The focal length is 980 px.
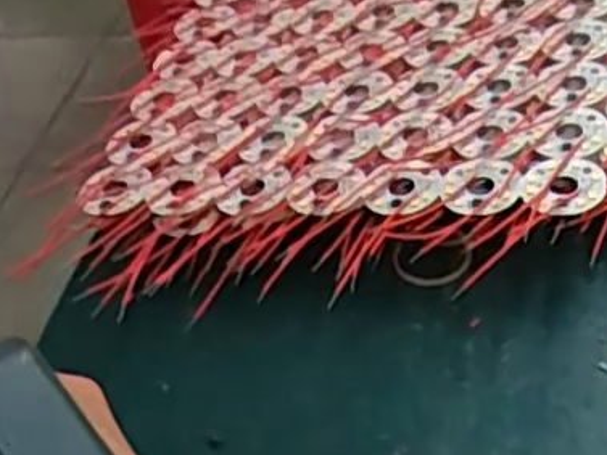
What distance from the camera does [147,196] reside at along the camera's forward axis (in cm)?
40.8

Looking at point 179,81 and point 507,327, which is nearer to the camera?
point 507,327

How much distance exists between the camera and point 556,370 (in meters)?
0.346

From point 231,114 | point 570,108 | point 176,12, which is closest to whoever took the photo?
point 570,108

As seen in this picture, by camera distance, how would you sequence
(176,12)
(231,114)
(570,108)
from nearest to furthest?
1. (570,108)
2. (231,114)
3. (176,12)

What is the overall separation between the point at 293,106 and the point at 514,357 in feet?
0.491

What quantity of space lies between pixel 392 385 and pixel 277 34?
0.198m

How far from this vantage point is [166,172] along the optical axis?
1.374ft

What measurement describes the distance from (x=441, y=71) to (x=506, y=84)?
0.031 m

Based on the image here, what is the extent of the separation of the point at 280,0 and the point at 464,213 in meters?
0.183

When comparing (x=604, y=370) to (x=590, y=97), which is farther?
(x=590, y=97)

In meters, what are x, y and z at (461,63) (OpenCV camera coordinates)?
(0.068, -0.071, 0.424)

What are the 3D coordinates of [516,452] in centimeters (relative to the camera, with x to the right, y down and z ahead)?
(7.2, 7.6, 32.5)

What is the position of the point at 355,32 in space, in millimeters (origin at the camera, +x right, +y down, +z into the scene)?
(24, -90, 461)

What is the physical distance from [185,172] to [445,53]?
0.408ft

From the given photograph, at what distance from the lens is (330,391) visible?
1.188ft

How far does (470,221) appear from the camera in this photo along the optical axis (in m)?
0.356

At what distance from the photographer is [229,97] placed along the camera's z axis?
0.445 meters

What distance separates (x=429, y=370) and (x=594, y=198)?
87 mm

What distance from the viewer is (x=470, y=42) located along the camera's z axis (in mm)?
432

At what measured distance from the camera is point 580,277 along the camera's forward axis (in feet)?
1.197

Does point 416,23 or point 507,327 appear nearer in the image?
point 507,327

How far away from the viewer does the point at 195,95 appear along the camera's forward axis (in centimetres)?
45.0
